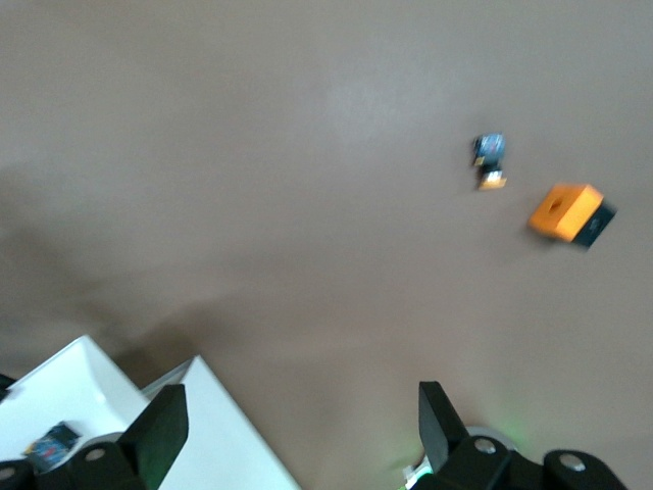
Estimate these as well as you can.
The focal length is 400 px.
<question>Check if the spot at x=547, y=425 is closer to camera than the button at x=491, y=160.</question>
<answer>no</answer>
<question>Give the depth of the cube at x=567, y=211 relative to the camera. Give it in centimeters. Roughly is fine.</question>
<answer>The camera is 57 cm from the cube at x=567, y=211.</answer>
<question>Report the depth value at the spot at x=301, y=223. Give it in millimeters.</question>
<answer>It's about 619 mm away.</answer>
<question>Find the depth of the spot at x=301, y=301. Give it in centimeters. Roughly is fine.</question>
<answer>Roughly 64 cm from the viewpoint.</answer>
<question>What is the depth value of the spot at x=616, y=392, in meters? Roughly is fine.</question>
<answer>Looks like 0.71 m.</answer>
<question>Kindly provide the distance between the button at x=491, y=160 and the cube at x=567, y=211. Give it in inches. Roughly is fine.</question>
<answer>Just about 5 in.</answer>
